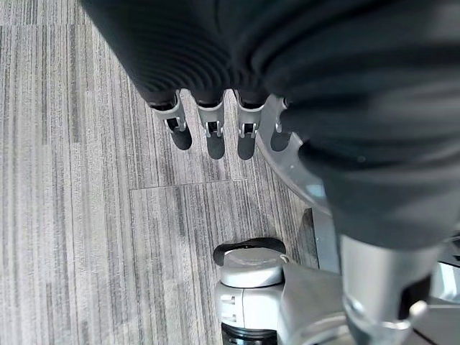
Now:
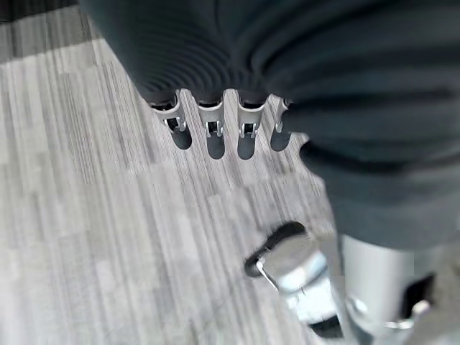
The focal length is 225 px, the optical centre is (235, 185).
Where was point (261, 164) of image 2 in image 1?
[197, 165]
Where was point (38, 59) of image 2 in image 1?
out of view
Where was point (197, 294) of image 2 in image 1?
[98, 293]
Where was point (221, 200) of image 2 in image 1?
[146, 195]
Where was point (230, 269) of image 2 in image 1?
[141, 270]
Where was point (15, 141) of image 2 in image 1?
out of view
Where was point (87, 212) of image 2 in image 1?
out of view
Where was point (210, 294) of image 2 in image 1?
[113, 294]
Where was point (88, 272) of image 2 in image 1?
out of view
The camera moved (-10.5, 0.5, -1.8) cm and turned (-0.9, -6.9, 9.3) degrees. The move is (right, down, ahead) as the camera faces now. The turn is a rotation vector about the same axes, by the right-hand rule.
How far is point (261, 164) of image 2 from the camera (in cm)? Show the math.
Match in image 1: (197, 165)
Lens distortion: small
Corrected for the turn = (197, 165) rotated by (0.9, 6.9, -9.3) degrees = (221, 166)
Parallax in x = 221 - 261 = -40 px
Pixels from centre = 221 - 235 = -14 px
Depth = (focal length · move right - pixels from centre · move ahead) / parallax = (225 · (-10.5) - (-14) · (-1.8)) / (-40) = (-2362.5 - 25.2) / (-40) = -2387.7 / (-40) = 59.7 cm
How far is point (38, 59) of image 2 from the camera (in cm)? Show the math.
Match in image 1: out of view, so can't triangulate
Estimated depth ≈ 62.1 cm
